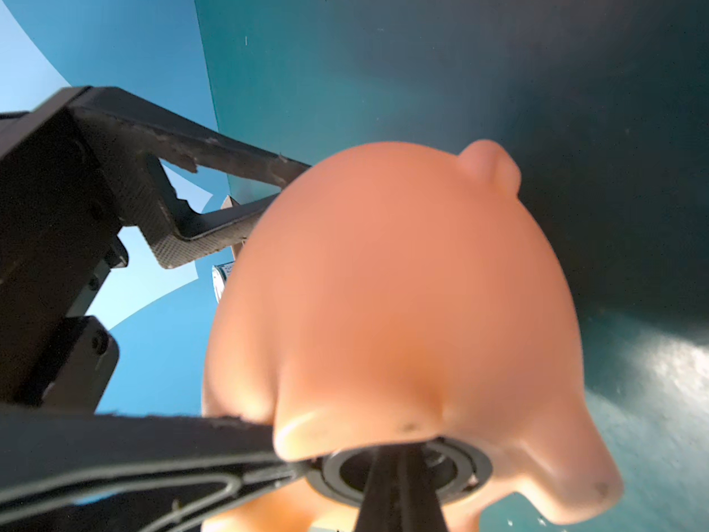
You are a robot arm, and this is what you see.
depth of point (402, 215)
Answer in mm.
84 mm.
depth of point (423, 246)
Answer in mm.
81 mm.
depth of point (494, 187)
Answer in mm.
95 mm.
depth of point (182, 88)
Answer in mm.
506 mm.
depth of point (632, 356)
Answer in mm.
108 mm.
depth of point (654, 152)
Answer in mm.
90 mm.
